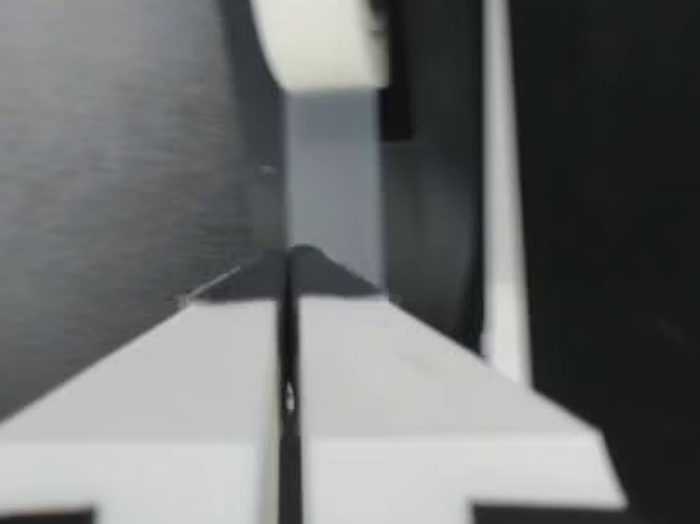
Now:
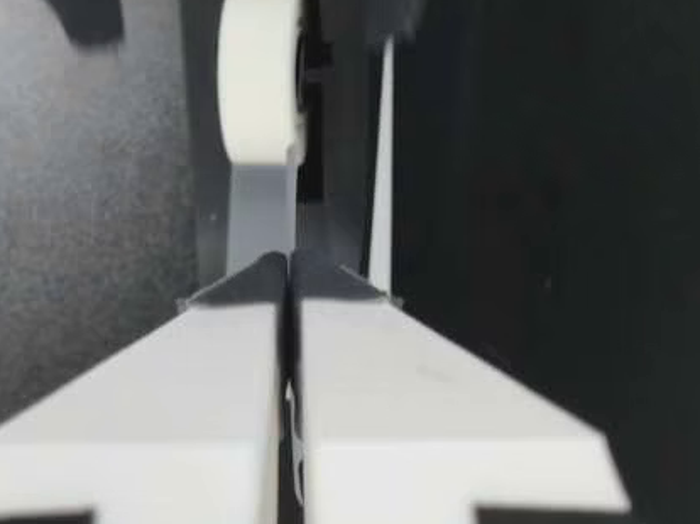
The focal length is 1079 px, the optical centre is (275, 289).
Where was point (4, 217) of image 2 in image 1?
[17, 211]
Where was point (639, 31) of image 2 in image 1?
out of view
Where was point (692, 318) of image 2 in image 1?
out of view
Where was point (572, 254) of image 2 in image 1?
out of view
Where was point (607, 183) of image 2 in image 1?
out of view
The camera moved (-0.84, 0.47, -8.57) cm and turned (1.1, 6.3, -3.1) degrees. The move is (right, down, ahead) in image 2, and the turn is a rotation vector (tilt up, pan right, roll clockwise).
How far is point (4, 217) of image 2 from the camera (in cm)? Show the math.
Match in image 1: (17, 211)
Lens distortion: small
With the camera's turn undone = (17, 211) rotated by (-1.1, -6.3, 3.1) degrees = (-108, 212)
Shift in x = -108 − 4 = -112 px
Pixels from centre = -108 − 275 = -383 px
Depth = (focal length × move right − pixels from centre × move ahead) ÷ shift = (1079 × (-0.84) − (-383) × (-8.57)) ÷ (-112) = (-906.36 − 3282.31) ÷ (-112) = -4188.67 ÷ (-112) = 37.4 cm
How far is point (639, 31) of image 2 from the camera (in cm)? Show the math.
Match in image 1: out of view, so can't triangulate
Depth by eye ≈ 32.7 cm
